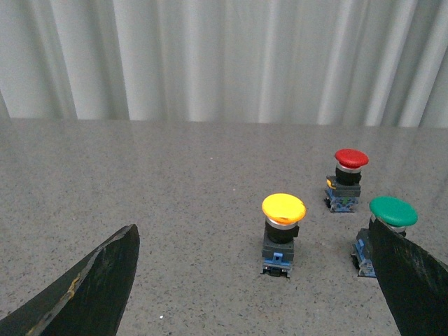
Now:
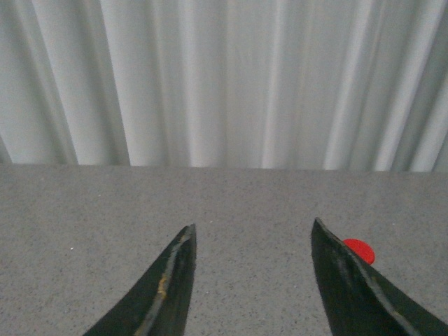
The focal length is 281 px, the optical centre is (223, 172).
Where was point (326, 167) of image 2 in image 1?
[320, 122]
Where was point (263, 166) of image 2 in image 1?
[259, 120]
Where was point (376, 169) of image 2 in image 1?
[367, 124]
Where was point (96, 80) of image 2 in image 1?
[97, 32]
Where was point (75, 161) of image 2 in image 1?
[75, 116]
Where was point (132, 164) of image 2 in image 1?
[131, 118]
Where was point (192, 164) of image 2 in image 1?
[190, 119]
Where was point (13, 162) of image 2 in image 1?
[11, 116]
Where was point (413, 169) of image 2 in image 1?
[401, 125]
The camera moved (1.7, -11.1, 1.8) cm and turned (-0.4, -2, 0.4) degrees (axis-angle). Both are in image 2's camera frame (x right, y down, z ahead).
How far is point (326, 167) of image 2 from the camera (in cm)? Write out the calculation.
In image 1: (320, 122)
Lens distortion: small
Without the rotation = (320, 122) rotated by (0.4, 2, -0.4) degrees = (331, 119)
Parallax in y = 119 - 167 = -48 px
Pixels from centre = 119 - 172 = -53 px
Depth = (focal length * move down - pixels from centre * move ahead) / parallax = (281 * (-11.1) - (-53) * 1.8) / (-48) = (-3119.1 - (-95.4)) / (-48) = -3023.7 / (-48) = 63.0 cm
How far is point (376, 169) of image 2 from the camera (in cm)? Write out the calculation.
In image 1: (367, 124)
Lens distortion: small
Without the rotation = (367, 124) rotated by (0.4, 2, -0.4) degrees = (379, 120)
Parallax in y = 120 - 169 = -49 px
Pixels from centre = 120 - 172 = -52 px
Depth = (focal length * move down - pixels from centre * move ahead) / parallax = (281 * (-11.1) - (-52) * 1.8) / (-49) = (-3119.1 - (-93.6)) / (-49) = -3025.5 / (-49) = 61.7 cm
